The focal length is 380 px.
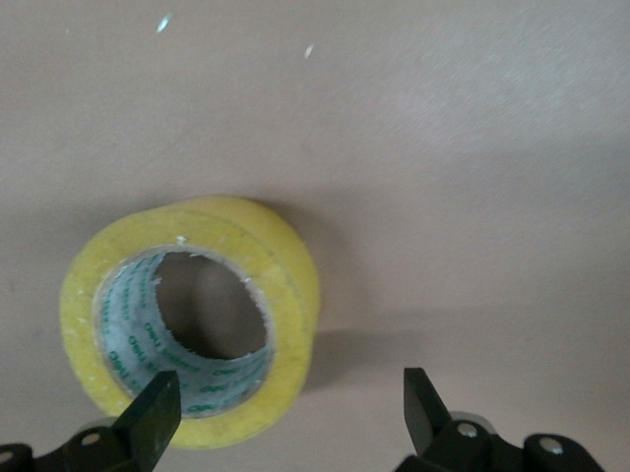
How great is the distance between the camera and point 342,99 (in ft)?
0.569

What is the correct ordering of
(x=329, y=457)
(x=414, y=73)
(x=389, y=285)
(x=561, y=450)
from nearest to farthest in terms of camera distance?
1. (x=561, y=450)
2. (x=414, y=73)
3. (x=389, y=285)
4. (x=329, y=457)

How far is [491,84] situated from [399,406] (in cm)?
16.5

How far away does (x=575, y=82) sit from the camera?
0.164 m

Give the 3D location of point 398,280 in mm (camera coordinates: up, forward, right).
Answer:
(-21, 188, 40)

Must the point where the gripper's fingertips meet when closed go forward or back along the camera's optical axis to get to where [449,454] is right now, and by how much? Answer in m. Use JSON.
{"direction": "back", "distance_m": 0.071}

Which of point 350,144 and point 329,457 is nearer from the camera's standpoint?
point 350,144

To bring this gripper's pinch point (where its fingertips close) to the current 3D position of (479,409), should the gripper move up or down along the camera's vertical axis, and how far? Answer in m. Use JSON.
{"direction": "down", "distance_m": 0.030}

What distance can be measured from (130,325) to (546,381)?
20.6 cm

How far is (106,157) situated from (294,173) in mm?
94

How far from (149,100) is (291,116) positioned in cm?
6.9

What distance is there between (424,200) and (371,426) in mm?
124

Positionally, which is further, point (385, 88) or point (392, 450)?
point (392, 450)

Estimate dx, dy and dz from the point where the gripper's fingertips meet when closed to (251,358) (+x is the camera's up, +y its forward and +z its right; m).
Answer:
(-0.001, 0.027, -0.022)

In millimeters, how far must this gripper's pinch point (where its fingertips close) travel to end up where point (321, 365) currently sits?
39

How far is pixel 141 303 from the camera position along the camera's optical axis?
18.3 cm

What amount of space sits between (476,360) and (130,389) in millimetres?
163

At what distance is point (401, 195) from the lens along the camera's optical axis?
0.589ft

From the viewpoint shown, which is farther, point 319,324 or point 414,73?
point 319,324

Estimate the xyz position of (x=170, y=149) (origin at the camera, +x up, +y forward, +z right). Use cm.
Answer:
(4.2, 18.4, -7.1)

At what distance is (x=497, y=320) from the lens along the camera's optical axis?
0.188 meters

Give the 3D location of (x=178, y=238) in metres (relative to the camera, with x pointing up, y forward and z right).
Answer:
(0.000, 0.139, -0.051)

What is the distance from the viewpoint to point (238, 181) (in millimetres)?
184

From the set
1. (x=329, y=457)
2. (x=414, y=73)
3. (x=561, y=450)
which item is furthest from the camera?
(x=329, y=457)

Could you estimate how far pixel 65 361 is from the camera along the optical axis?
209mm

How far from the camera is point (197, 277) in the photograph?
194 mm

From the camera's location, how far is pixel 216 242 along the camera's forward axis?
13.8cm
